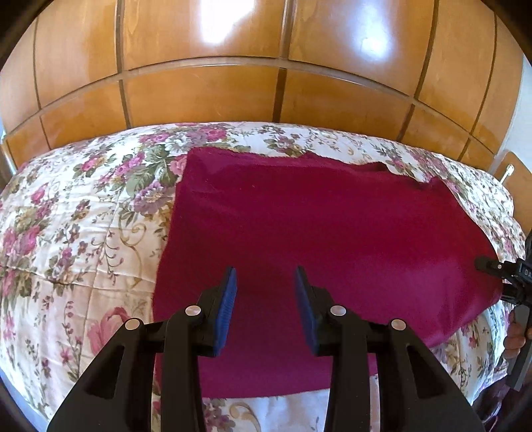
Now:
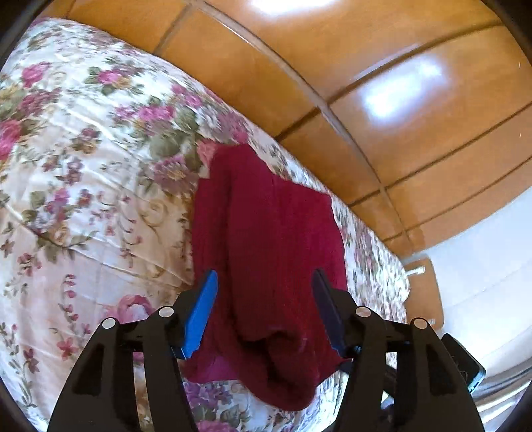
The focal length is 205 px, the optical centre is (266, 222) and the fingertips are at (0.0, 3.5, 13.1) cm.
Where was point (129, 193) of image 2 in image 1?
[113, 229]
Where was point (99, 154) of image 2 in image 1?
[90, 214]
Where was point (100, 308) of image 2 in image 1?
[88, 323]
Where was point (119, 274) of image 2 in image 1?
[104, 293]
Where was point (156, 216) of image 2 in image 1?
[135, 237]
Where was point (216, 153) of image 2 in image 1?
[187, 162]
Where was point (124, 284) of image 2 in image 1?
[107, 299]
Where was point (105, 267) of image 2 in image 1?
[95, 289]
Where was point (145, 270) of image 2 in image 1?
[125, 283]
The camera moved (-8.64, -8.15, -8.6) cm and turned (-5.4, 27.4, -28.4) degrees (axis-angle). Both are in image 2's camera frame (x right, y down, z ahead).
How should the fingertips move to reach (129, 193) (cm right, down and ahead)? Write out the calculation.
In image 1: (113, 229)
Lens distortion: too large to triangulate
Depth by eye ≈ 17.4 cm
Right of the camera ≈ -14.0 cm
Down from the camera ≈ -3.0 cm
From the fingertips = (right, down, depth) − fingertips = (-14.0, -3.0, 17.4) − (0.0, 3.5, 13.1) = (-14.0, -6.5, 4.3) cm
Between the fingers? no
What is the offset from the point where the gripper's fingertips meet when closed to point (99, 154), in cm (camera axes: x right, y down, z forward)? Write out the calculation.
In image 1: (90, 214)
Lens distortion: too large to triangulate
Depth by eye ≈ 15.5 cm
Right of the camera ≈ -17.7 cm
Down from the camera ≈ -7.3 cm
From the fingertips = (right, down, depth) − fingertips = (-17.7, -7.3, 15.5) − (0.0, 3.5, 13.1) = (-17.7, -10.8, 2.4) cm
Between the fingers? no
